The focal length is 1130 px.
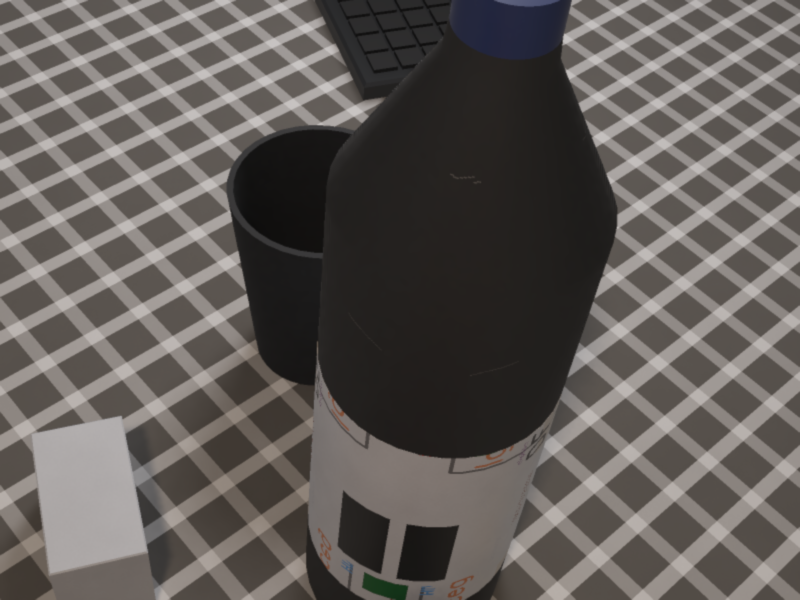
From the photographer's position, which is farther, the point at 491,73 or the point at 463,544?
the point at 463,544

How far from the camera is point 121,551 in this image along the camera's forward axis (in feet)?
1.495

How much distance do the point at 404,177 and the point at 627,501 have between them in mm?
295

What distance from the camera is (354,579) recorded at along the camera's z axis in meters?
0.454

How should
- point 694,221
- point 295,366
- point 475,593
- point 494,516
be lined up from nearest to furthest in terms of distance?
point 494,516, point 475,593, point 295,366, point 694,221

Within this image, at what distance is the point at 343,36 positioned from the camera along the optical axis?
2.426 ft

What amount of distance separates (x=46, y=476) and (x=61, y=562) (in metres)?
0.041

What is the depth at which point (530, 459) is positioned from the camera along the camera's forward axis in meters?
0.400

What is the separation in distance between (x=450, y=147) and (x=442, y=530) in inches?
6.52

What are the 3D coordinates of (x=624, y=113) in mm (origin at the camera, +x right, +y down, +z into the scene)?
(146, -121, 737)

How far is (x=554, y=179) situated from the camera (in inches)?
12.01

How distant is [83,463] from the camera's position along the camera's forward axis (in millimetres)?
480

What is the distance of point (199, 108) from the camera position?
703mm

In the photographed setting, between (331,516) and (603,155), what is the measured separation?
358 millimetres

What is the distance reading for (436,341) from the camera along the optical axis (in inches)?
12.84

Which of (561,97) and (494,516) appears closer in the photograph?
(561,97)

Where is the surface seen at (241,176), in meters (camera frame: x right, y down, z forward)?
(-0.073, -0.057, 0.520)

